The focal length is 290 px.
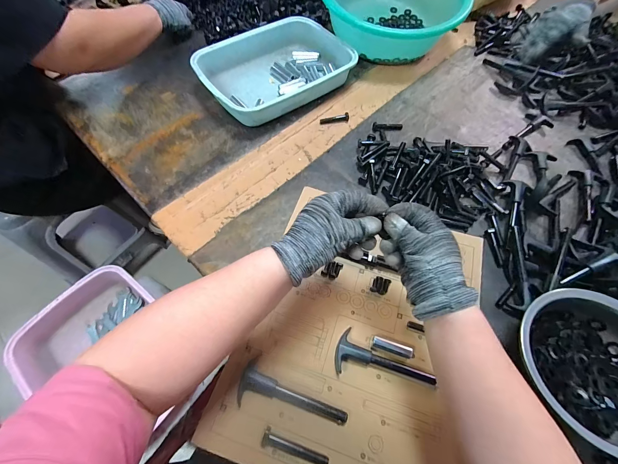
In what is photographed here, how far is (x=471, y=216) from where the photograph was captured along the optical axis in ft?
1.575

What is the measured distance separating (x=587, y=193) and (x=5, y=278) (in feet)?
7.124

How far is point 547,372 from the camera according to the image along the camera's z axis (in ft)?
1.206

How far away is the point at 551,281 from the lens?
0.410 m

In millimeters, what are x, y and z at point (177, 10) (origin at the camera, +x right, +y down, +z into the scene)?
(-338, -569, 735)

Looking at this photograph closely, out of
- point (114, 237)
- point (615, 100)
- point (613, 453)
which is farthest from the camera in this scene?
point (114, 237)

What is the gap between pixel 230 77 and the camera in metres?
0.661

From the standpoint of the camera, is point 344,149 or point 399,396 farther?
point 344,149

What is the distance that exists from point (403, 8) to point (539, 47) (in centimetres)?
36.2

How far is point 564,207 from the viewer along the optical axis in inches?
20.21

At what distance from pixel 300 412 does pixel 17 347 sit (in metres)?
0.577

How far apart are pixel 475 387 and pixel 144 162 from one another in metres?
0.602

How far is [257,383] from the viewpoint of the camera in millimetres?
337

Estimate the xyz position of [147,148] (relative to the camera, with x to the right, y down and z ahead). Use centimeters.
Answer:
(-31.8, -16.5, 56.1)

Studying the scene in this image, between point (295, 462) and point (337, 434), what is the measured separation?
0.054 metres

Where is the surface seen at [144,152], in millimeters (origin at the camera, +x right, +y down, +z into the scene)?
(-321, -155, 555)

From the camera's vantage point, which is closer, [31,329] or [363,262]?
[363,262]

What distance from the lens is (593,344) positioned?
0.386 metres

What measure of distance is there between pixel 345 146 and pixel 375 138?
0.208 feet

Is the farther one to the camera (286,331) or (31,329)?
(31,329)

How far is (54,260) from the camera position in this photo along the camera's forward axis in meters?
0.926

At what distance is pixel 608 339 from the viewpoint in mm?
382

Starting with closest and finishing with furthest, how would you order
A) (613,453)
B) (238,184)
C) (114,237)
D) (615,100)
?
(613,453) → (238,184) → (615,100) → (114,237)
